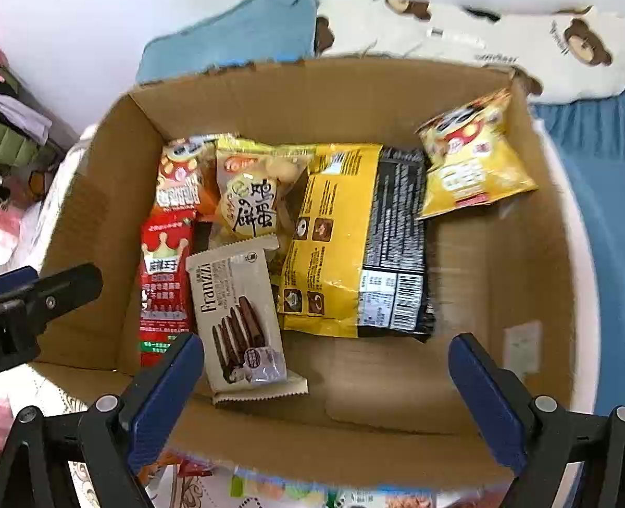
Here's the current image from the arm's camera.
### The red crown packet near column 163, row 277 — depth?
That's 0.250 meters.

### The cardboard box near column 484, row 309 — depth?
That's 0.218 meters.

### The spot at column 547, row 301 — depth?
That's 0.139 meters.

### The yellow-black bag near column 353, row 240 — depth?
That's 0.218 meters.

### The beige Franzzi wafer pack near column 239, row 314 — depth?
That's 0.217 meters.

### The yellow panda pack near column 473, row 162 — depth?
That's 0.178 meters.

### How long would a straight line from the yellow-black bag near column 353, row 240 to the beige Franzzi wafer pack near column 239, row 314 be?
I get 0.094 meters.

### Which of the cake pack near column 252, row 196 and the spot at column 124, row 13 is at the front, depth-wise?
the cake pack near column 252, row 196

